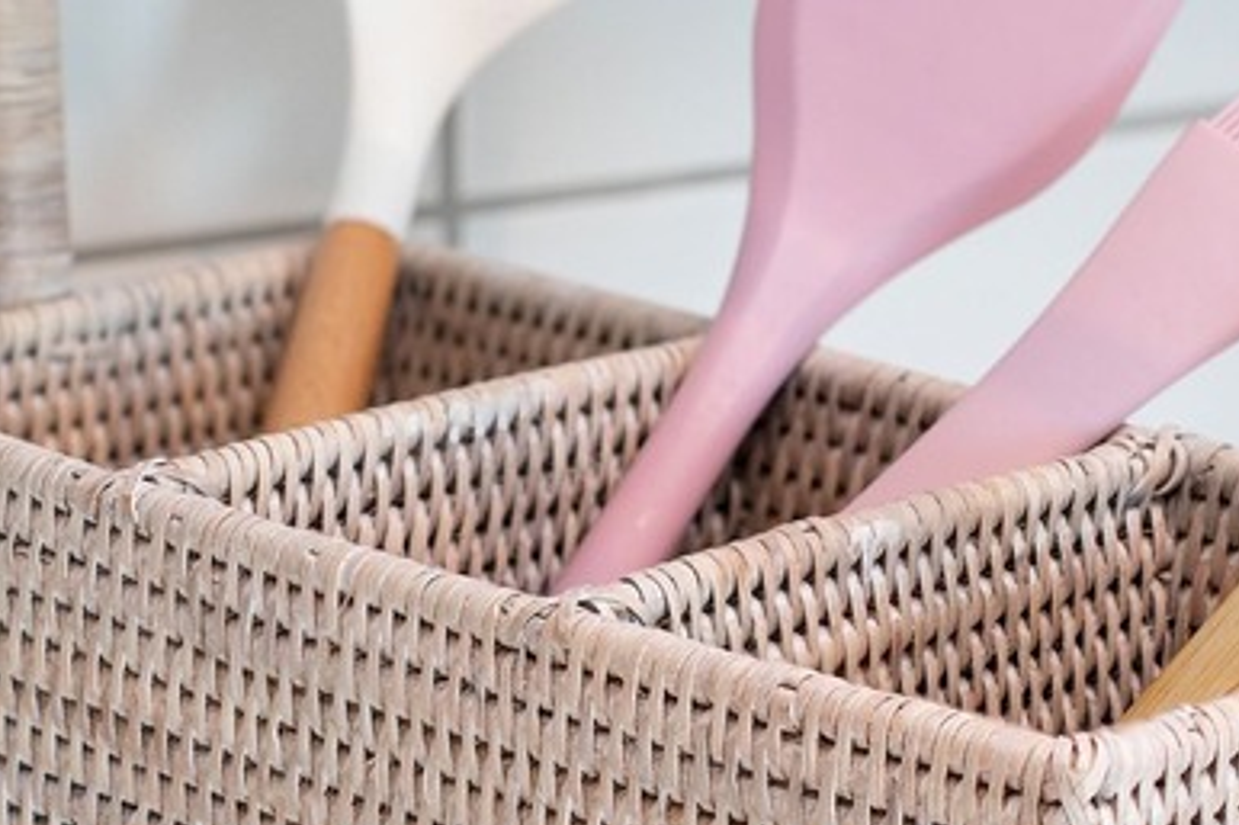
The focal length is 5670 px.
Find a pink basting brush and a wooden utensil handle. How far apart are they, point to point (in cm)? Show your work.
Pink basting brush: at (1192, 264), depth ≈ 104.3 cm
Wooden utensil handle: at (335, 329), depth ≈ 117.6 cm
Offset across the image ≈ 16.7 cm
Depth offset = 117.6 − 104.3 = 13.3 cm
Straight-line distance = √(offset across the image² + depth offset²) = √(16.7² + 13.3²) = 21.3 cm
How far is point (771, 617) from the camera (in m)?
1.01
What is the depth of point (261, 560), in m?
1.00
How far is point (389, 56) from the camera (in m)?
1.18
